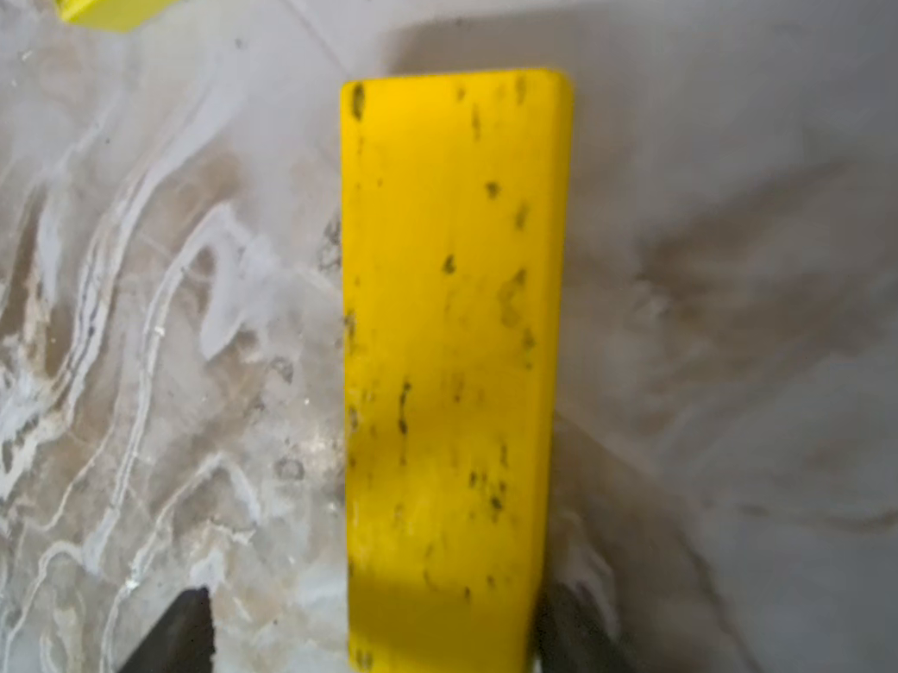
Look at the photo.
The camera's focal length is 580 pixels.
**What is the projected distance from the fingertips to the yellow block @ x=454, y=145 along the approach direction?**
1.3 cm

**How far to the side of the end effector does the yellow block @ x=454, y=145 lie?**
0.9 cm to the right

**Self-check: in my camera frame, up or down to aim at the yellow block @ x=454, y=145?**
Up

